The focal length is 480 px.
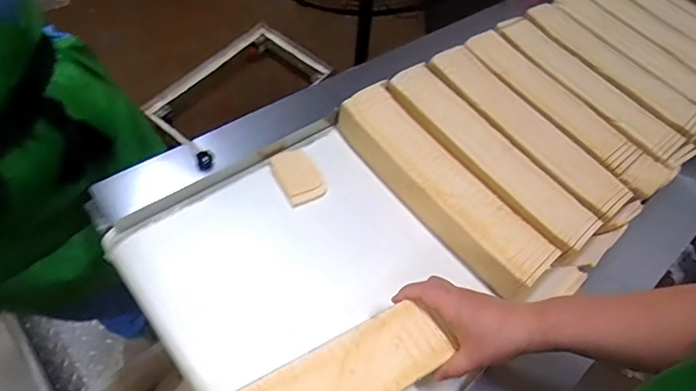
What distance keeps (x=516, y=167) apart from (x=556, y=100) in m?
0.152

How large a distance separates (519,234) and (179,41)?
2.468 metres

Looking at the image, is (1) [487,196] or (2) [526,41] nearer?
(1) [487,196]

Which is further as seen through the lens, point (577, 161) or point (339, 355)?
point (577, 161)

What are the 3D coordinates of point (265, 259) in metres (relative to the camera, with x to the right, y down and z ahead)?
(-0.108, 0.083, 0.622)

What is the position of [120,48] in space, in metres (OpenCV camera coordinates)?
(-1.234, -0.796, 2.596)

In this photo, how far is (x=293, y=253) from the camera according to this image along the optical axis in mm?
633

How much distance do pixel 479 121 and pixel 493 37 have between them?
20.3 cm

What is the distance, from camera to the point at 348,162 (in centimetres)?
68.5

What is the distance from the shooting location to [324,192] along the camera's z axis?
26.01 inches

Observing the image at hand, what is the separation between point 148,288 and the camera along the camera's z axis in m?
0.559

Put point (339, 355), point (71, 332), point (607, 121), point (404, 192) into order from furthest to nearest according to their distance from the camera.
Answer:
point (71, 332), point (607, 121), point (404, 192), point (339, 355)

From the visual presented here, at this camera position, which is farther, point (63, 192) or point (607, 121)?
point (607, 121)

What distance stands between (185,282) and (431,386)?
0.311m

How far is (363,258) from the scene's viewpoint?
0.642 metres

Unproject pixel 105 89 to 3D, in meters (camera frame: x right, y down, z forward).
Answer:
(-0.318, -0.139, 0.630)

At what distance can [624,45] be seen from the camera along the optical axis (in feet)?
2.866

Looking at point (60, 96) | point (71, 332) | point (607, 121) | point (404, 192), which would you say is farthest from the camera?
point (71, 332)

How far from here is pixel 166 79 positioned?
8.943ft

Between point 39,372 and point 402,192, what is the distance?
107.2 centimetres

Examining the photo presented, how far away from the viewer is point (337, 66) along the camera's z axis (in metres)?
1.974

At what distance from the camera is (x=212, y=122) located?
2168mm

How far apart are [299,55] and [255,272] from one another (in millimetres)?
1525
